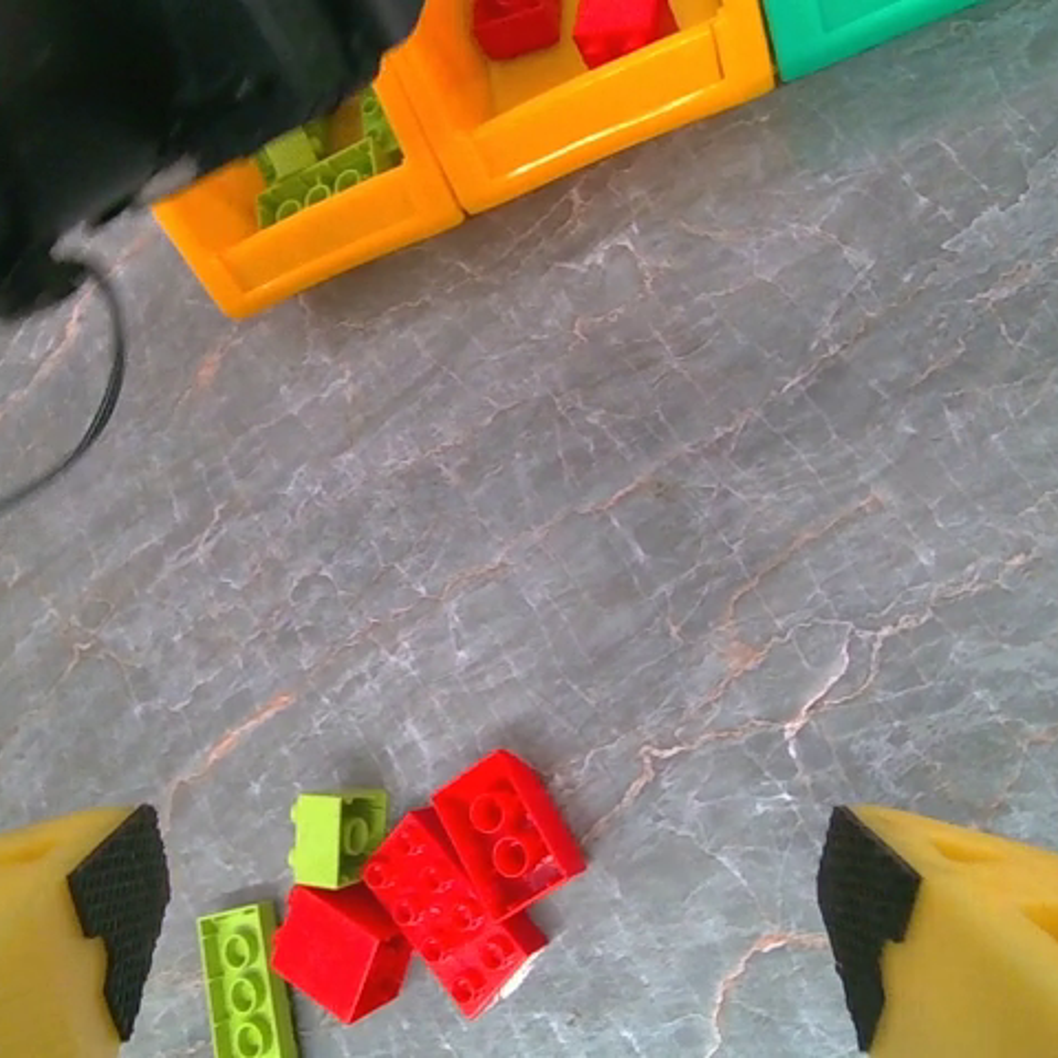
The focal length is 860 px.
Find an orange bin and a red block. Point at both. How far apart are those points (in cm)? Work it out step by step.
Orange bin: at (519, 122), depth ~ 31.2 cm
Red block: at (338, 948), depth ~ 29.6 cm
Gap across the image ~ 30.0 cm
Depth gap = 31.2 - 29.6 = 1.6 cm
Straight-line distance = sqrt(gap across the image**2 + depth gap**2) = sqrt(30.0**2 + 1.6**2) = 30.0 cm
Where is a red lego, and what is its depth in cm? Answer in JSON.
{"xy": [613, 34], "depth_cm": 31.6}
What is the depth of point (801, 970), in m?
0.261
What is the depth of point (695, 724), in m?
0.289
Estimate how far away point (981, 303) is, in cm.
27.4
